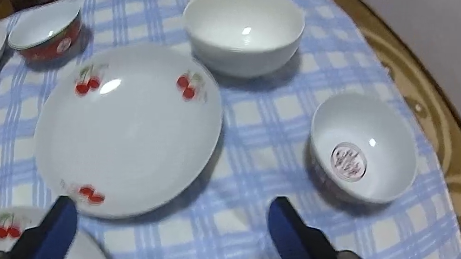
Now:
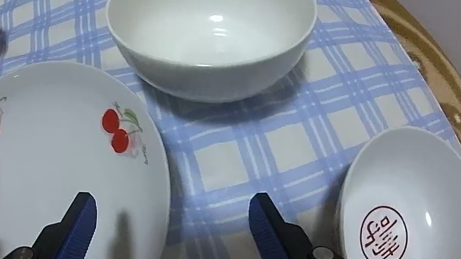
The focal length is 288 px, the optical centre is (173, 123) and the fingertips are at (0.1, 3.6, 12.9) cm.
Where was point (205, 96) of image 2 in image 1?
[237, 72]
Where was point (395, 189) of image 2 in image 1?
[355, 132]
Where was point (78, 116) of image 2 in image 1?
[159, 79]
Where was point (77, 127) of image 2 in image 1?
[158, 86]
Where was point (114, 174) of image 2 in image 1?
[181, 114]
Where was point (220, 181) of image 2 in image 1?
[245, 121]
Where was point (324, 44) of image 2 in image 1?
[314, 51]
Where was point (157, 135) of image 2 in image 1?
[215, 88]
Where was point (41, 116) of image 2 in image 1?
[132, 79]
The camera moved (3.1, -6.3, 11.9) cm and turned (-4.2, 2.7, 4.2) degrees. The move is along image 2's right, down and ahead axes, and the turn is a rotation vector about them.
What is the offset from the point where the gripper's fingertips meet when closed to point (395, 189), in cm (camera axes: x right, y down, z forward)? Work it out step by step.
In image 1: (355, 132)
Lens distortion: too large to triangulate
Estimated depth: about 14.5 cm
Right of the camera: about 14.8 cm
Down from the camera: about 4.3 cm
From the fingertips = (right, down, depth) - fingertips = (14.8, 4.3, 14.5) - (0.1, 3.6, 12.9) = (14.7, 0.7, 1.6) cm
Between the fingers? no
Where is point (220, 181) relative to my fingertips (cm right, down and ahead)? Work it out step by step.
In image 1: (245, 121)
Lens distortion: small
Without the rotation = (245, 121) rotated by (4.2, -2.7, -4.2) degrees = (230, 95)
Parallax in y = 95 - 181 = -86 px
Pixels from centre = 95 - 123 = -28 px
Depth = (focal length * move down - pixels from centre * move ahead) / parallax = (288 * (-6.3) - (-28) * 11.9) / (-86) = (-1814.4 - (-333.2)) / (-86) = -1481.2 / (-86) = 17.2 cm
Right of the camera = (x - centre x) * depth / focal length = (220 - 173) * 17.2 / 288 = 2.8 cm
Down from the camera = (y - centre y) * depth / focal length = (181 - 123) * 17.2 / 288 = 3.5 cm
From the fingertips = (right, down, depth) - fingertips = (2.8, 3.5, 17.2) - (0.1, 3.6, 12.9) = (2.7, -0.1, 4.3) cm
Between the fingers? no
